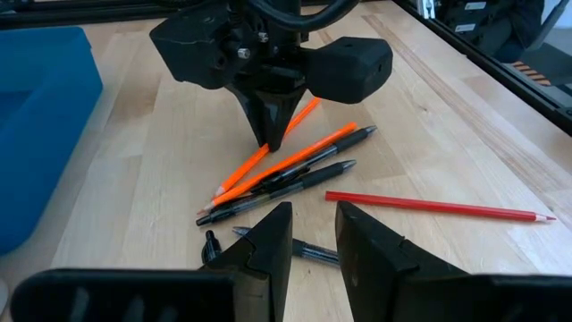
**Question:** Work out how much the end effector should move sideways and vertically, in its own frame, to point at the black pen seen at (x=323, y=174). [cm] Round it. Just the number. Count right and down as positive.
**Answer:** [2, 4]

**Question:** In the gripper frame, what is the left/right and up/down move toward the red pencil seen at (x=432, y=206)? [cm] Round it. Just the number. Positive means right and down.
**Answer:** [10, 5]

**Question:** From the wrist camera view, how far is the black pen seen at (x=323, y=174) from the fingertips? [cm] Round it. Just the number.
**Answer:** 14

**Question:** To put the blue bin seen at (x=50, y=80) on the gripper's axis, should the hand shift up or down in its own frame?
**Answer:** up

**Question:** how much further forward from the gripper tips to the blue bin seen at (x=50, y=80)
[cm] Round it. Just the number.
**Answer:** 16

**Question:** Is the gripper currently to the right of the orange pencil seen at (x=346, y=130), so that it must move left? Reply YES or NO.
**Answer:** NO

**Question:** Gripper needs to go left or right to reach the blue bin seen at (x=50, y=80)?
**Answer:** left

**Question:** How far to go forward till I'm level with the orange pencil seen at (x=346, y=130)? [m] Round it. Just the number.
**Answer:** 0.18

